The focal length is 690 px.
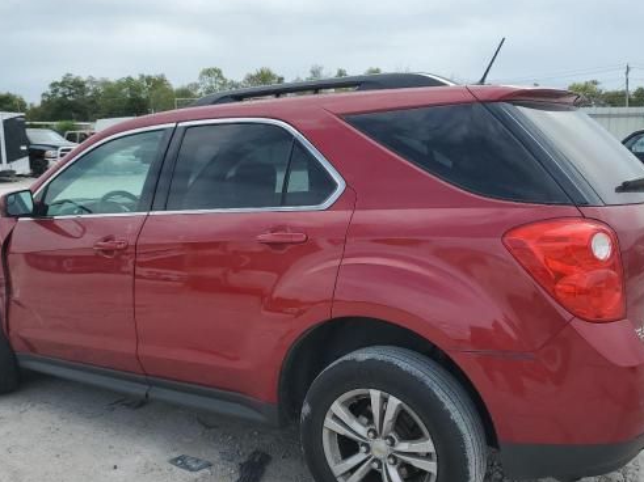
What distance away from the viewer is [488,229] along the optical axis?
2.41m

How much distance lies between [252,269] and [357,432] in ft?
2.60

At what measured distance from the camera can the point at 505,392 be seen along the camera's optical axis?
2390 millimetres

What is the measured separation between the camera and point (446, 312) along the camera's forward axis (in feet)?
7.99

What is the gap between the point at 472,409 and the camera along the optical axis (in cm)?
250

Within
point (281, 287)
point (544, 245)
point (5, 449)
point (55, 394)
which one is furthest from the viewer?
point (55, 394)

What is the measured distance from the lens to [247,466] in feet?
10.9

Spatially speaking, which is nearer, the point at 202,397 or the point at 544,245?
the point at 544,245

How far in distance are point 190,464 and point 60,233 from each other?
4.57 ft

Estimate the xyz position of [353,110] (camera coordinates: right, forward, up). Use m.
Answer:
(0.13, 2.88, 0.54)

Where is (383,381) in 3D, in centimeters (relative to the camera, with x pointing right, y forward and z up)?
(23, 256, -52)

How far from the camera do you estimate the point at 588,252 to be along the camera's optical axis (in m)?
2.30

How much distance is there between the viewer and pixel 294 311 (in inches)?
110

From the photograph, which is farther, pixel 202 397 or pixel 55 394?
pixel 55 394

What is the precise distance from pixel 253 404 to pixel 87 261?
1193mm

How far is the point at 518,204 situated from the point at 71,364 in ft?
8.49

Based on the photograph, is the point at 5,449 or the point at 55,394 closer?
the point at 5,449

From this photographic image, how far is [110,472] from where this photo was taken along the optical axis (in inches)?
129

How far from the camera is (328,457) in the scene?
278cm

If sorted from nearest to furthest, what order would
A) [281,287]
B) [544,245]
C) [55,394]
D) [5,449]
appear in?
[544,245] → [281,287] → [5,449] → [55,394]

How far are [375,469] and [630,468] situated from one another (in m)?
1.37

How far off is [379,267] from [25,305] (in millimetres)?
2323

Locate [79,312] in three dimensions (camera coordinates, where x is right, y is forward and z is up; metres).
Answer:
(-1.27, 3.59, -0.37)
